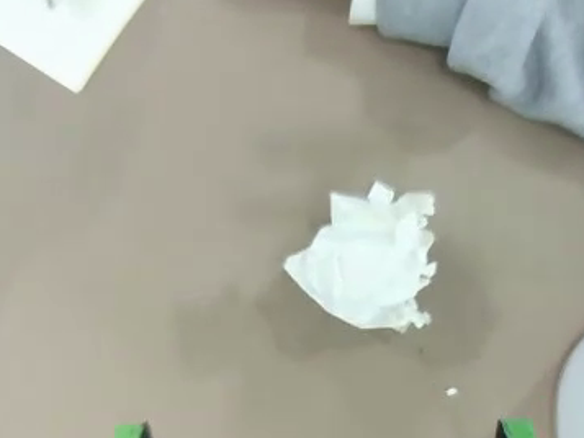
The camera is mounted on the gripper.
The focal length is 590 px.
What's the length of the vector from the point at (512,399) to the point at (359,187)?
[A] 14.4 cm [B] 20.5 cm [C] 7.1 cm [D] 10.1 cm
A
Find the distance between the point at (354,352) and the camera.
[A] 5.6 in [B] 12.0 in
B
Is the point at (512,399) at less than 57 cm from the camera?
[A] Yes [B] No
A
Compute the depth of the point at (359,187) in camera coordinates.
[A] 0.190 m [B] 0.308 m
B
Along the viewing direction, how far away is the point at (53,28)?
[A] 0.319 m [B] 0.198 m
A
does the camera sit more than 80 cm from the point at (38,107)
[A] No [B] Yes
A
